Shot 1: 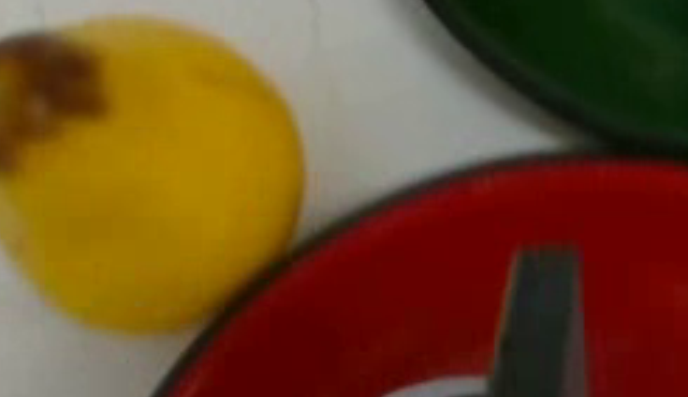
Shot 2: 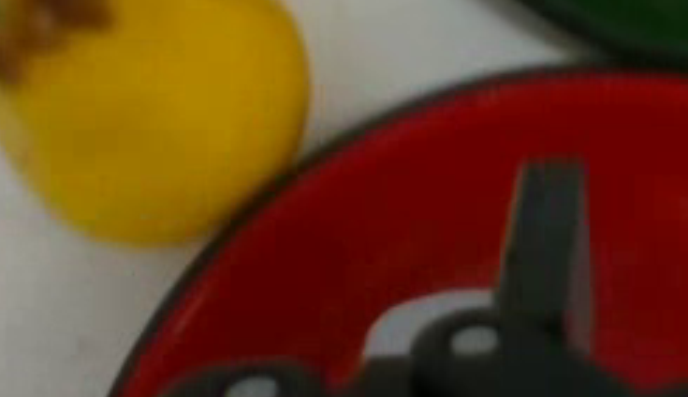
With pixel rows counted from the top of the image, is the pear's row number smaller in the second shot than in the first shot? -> Yes
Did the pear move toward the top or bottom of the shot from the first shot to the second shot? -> Top
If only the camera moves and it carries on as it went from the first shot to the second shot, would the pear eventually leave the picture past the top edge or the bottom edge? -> The top edge
